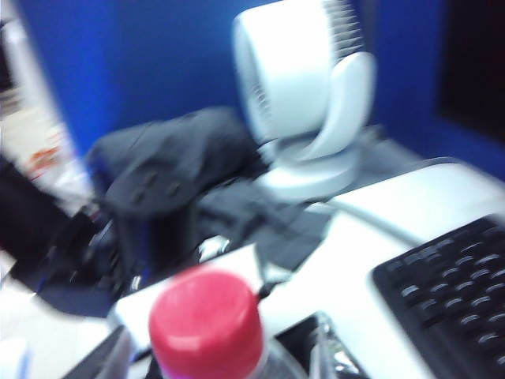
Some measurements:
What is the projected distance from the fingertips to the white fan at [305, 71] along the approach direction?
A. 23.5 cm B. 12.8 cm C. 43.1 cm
C
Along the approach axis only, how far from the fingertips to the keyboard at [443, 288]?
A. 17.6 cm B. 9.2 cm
A
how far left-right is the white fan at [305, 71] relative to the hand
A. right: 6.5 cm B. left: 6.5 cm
A
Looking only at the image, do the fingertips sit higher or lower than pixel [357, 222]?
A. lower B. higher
A
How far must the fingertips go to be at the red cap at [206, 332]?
0.6 cm.
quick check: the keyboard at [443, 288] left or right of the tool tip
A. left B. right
B
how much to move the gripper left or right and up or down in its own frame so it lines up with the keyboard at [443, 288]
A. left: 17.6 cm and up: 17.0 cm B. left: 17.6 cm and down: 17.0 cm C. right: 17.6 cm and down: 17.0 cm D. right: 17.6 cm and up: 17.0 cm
C
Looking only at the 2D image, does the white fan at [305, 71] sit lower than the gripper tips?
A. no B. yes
A
